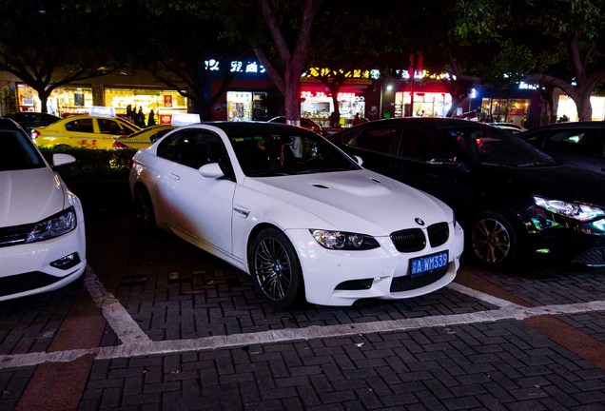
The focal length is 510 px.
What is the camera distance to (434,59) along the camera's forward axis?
25.6 m

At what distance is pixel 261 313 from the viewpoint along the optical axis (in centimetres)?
449

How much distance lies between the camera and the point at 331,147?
5.89 metres

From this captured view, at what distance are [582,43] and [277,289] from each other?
1499 cm

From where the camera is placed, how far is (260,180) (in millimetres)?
4852

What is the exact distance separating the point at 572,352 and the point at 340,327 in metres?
1.77

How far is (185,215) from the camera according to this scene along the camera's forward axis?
5.65 meters

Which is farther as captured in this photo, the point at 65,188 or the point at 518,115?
the point at 518,115

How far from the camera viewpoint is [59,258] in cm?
422

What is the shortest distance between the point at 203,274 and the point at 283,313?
52.6 inches

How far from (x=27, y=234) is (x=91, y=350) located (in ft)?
3.56

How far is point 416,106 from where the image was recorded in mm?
34531

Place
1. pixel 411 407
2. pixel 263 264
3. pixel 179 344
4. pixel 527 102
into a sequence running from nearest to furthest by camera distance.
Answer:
pixel 411 407 → pixel 179 344 → pixel 263 264 → pixel 527 102

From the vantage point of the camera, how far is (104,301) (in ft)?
15.5

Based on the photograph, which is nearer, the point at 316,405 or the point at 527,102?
the point at 316,405

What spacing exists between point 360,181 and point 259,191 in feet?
3.52

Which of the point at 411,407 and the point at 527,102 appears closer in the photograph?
the point at 411,407

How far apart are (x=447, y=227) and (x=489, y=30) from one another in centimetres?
559

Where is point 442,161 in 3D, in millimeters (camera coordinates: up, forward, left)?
(528, 6117, -1675)

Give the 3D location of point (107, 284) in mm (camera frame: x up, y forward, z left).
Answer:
(-796, 5133, 1958)

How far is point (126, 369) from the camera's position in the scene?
3.51 metres

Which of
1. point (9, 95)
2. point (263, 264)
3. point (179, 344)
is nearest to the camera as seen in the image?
point (179, 344)

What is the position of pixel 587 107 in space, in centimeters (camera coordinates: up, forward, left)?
(297, 1546, -860)
